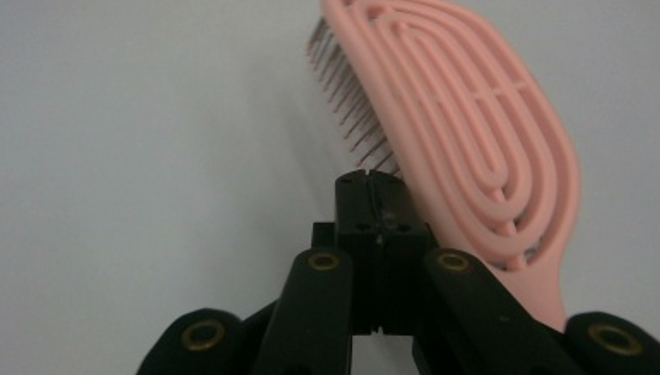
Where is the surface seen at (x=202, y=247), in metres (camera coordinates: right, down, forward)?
(-0.042, 0.020, 0.122)

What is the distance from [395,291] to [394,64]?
6.2 cm

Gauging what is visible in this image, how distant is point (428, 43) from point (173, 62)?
9.7cm

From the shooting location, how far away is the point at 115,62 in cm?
14.2

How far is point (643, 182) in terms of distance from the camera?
15.5 cm

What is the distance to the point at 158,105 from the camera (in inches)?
5.43

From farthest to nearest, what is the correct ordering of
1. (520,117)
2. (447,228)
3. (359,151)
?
(359,151)
(520,117)
(447,228)

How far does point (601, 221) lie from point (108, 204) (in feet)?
0.594

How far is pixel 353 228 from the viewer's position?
7.9cm

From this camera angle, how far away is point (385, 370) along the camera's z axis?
0.112 meters

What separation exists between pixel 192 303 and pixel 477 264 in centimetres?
8.6

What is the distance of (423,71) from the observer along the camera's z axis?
109 millimetres

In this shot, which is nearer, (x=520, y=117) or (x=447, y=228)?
(x=447, y=228)

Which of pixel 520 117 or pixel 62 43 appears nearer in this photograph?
pixel 520 117

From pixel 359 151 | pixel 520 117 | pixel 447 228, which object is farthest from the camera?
pixel 359 151

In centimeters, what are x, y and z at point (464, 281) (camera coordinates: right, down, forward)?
(2.4, 1.7, 6.6)

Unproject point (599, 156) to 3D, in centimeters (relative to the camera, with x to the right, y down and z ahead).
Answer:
(11.4, -1.3, 15.7)

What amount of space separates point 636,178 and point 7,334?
0.755 feet

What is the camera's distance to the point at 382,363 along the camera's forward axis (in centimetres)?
11.0

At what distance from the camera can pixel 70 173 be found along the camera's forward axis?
0.124 meters

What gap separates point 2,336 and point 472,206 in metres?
0.135

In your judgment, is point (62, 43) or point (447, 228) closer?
point (447, 228)

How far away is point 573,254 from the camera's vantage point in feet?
0.454
